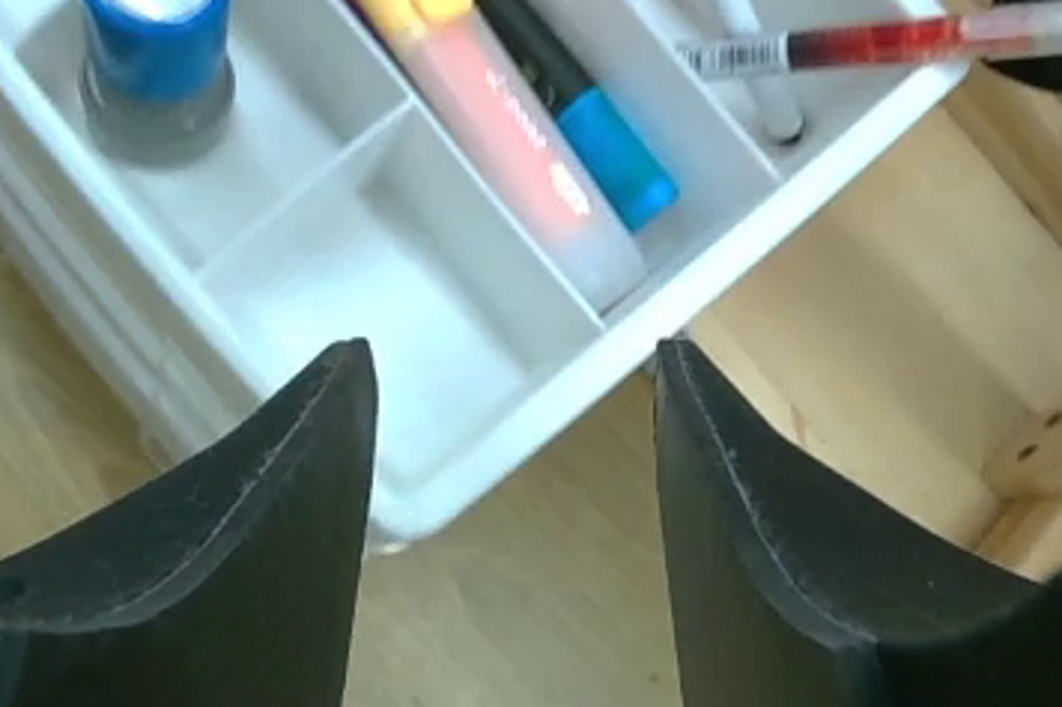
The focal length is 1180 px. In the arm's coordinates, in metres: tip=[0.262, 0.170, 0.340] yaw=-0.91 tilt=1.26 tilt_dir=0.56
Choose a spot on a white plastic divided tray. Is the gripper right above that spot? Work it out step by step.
White plastic divided tray: pixel (335, 219)
Where the gripper would land: (274, 565)
Gap right in the picture ~ -0.010 m, after correcting for the viewing angle (in raw pixels, the point is right of the landing spot)
Gap up in the picture ~ 0.060 m
Picture right, in the arm's axes = (cos(yaw), sin(yaw)) = (cos(-0.91), sin(-0.91)) = (0.614, -0.790)
Picture up, in the arm's axes = (-sin(yaw), cos(yaw)) = (0.790, 0.614)
Move = gap right * picture right + gap up * picture up = -0.010 * (0.614, -0.790) + 0.060 * (0.790, 0.614) = (0.041, 0.045) m
Target = tip + move = (0.262, 0.170) + (0.041, 0.045) = (0.303, 0.215) m
Length of the move = sqrt(0.041**2 + 0.045**2) = 0.061 m
Lined up (within 0.02 m)? 0.061 >= 0.02, so no
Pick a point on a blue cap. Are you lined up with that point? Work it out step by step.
Blue cap: pixel (607, 147)
Where the gripper would land: (274, 565)
Gap right in the picture ~ 0.049 m
Gap up in the picture ~ 0.077 m
Picture right, in the arm's axes = (cos(yaw), sin(yaw)) = (cos(-0.91), sin(-0.91)) = (0.614, -0.790)
Picture up, in the arm's axes = (-sin(yaw), cos(yaw)) = (0.790, 0.614)
Move = gap right * picture right + gap up * picture up = 0.049 * (0.614, -0.790) + 0.077 * (0.790, 0.614) = (0.091, 0.009) m
Target = tip + move = (0.262, 0.170) + (0.091, 0.009) = (0.353, 0.179) m
Length of the move = sqrt(0.091**2 + 0.009**2) = 0.091 m
Lined up (within 0.02 m)? 0.091 >= 0.02, so no
